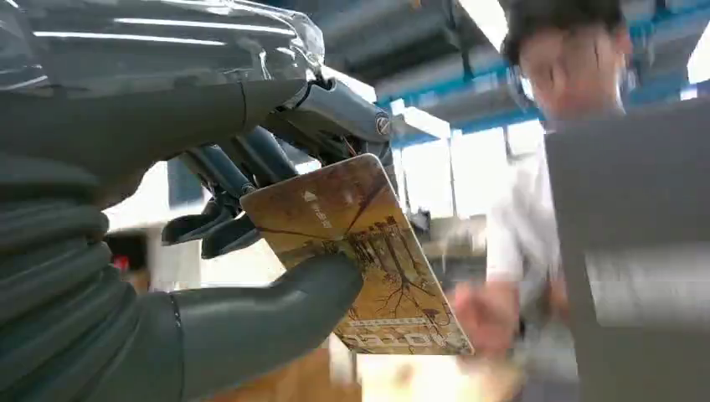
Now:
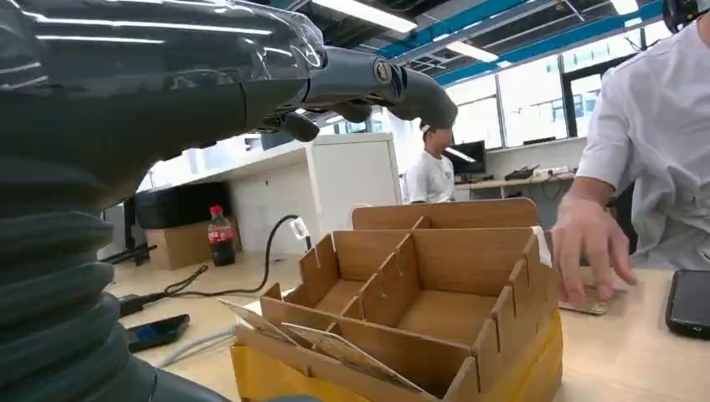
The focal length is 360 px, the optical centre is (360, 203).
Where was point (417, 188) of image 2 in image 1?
hidden
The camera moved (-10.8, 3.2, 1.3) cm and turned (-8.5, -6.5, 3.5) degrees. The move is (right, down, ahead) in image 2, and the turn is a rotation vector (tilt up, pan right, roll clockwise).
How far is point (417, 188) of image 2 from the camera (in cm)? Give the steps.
In image 1: hidden, so can't triangulate
Estimated depth ≈ 226.9 cm
